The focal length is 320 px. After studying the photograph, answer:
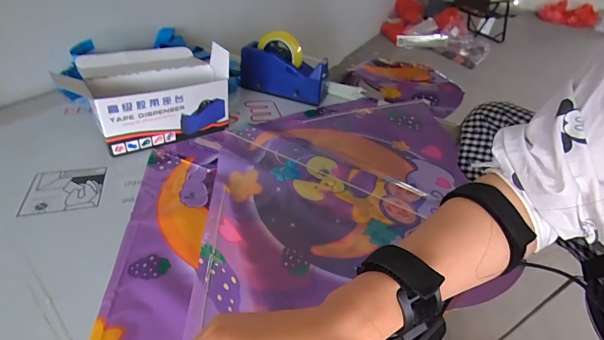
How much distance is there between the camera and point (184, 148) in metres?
0.580

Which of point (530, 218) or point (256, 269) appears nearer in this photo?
point (530, 218)

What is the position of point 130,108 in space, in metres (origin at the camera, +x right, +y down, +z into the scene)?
(-0.266, -0.096, 0.499)

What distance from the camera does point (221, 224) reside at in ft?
1.357

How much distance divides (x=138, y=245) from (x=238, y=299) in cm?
15.6

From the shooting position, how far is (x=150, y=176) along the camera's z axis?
0.511 m

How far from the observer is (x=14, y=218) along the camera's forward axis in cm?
41.2

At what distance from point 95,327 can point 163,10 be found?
994 mm

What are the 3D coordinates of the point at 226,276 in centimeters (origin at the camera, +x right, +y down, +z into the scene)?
(-8.2, 11.5, 34.5)

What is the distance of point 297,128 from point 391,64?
0.653 metres

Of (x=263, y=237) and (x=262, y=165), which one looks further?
(x=262, y=165)

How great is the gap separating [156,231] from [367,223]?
0.950ft

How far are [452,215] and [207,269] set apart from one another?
23.7 cm

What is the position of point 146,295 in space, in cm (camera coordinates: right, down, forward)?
(-16.9, 13.7, 34.9)

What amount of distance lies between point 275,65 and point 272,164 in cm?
29.7

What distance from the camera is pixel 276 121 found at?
68.2 centimetres

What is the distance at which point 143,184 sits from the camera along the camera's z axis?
485mm

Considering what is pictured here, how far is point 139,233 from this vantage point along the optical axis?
413 mm

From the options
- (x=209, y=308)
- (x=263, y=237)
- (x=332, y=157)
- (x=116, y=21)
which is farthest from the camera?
(x=116, y=21)

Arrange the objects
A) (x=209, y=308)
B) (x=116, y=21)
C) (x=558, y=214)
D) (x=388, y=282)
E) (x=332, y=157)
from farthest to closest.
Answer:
(x=116, y=21) > (x=332, y=157) > (x=209, y=308) > (x=558, y=214) > (x=388, y=282)

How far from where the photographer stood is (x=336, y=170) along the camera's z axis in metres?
0.555

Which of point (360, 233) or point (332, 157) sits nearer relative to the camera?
point (360, 233)

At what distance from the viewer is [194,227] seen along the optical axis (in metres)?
0.431
